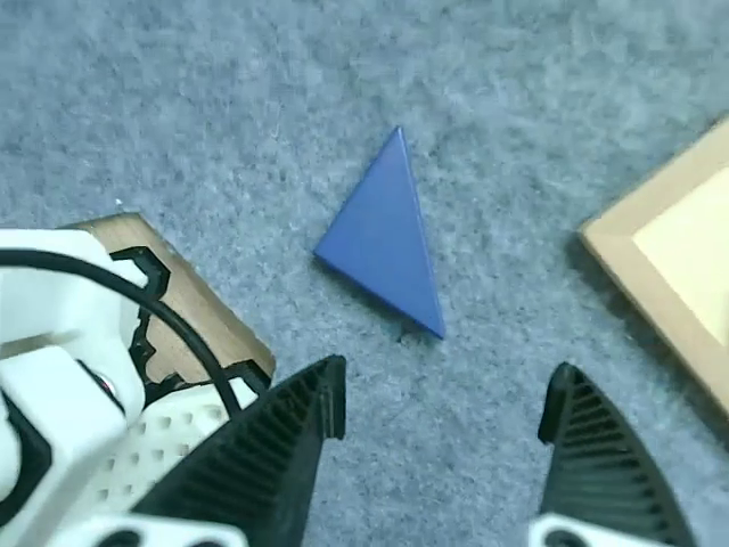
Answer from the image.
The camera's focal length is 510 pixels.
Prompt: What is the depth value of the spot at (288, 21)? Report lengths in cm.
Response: Somewhere near 16.3 cm.

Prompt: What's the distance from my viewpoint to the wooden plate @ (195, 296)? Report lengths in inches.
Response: I'd say 7.0 in.

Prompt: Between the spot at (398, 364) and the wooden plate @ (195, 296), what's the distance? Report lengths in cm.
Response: The distance is about 7.3 cm.

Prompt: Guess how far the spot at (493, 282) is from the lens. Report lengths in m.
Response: Roughly 0.159 m.

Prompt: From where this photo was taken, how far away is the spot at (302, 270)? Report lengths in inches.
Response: About 6.6 in.

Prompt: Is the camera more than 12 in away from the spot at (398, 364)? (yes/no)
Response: no

